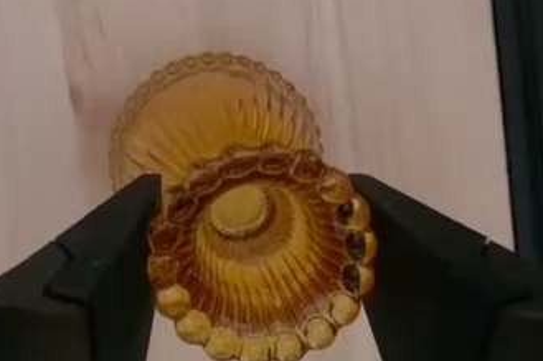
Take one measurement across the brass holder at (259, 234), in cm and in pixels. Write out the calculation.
Real size ≈ 3.5 cm
Opposite edges: (149, 241), (344, 173)
Size in pixels = √((344 − 149)² + (241 − 173)²) = 207 px
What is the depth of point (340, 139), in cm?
19.0
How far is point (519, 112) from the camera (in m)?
0.197
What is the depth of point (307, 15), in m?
0.186
